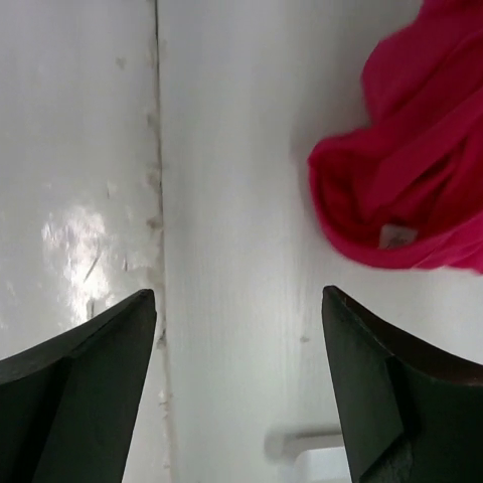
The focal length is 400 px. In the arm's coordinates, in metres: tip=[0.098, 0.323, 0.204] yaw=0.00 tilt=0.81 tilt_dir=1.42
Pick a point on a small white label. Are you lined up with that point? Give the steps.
Small white label: pixel (394, 236)
Spot straight below the gripper: (214, 253)
Offset right in the image: about 0.132 m
Offset up in the image: about 0.013 m
Image right, in the arm's axes = (cos(yaw), sin(yaw)) = (cos(0.00), sin(0.00)) = (1.000, 0.000)
Image up, in the arm's axes = (-sin(yaw), cos(yaw)) = (0.000, 1.000)
Move = offset right * image right + offset up * image up = 0.132 * (1.000, 0.000) + 0.013 * (0.000, 1.000) = (0.132, 0.013) m
Goal = tip + move = (0.098, 0.323) + (0.132, 0.013) = (0.230, 0.336) m
Length of the move = sqrt(0.132^2 + 0.013^2) = 0.133 m
Lined up (within 0.02 m)? 0.133 >= 0.02, so no
